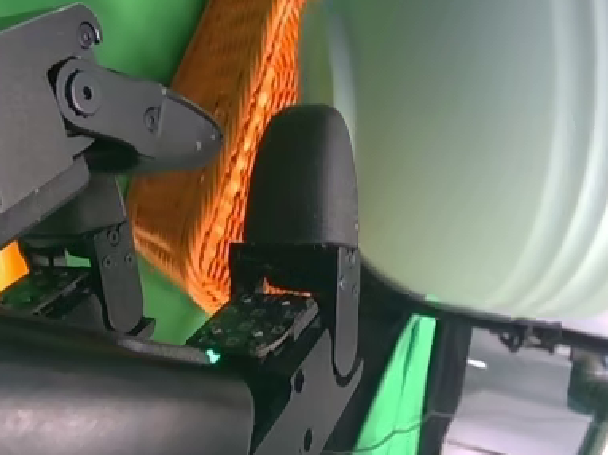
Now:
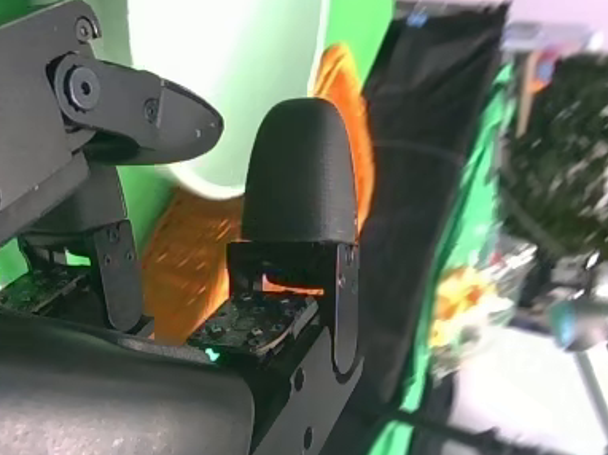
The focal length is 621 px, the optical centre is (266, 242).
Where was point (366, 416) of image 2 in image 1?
[388, 313]
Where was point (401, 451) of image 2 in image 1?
[427, 345]
